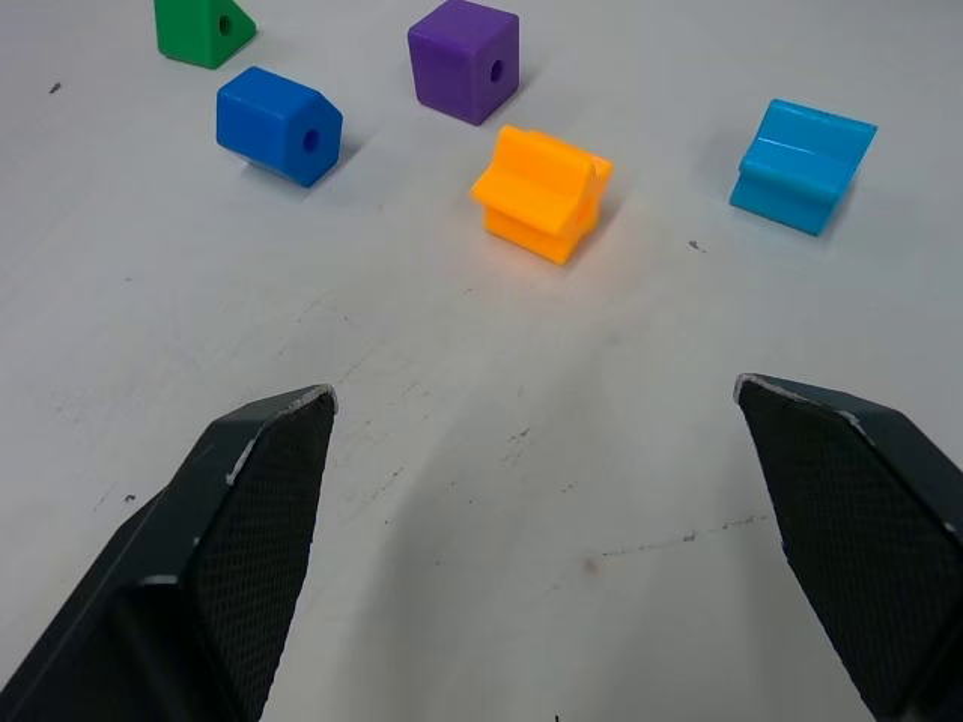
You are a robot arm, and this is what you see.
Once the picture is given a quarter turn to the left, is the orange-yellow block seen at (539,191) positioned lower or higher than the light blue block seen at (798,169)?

lower

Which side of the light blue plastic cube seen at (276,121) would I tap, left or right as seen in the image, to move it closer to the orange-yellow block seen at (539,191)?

left

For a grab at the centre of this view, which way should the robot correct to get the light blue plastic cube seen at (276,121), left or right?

left

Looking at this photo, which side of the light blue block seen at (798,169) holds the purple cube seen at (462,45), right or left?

left

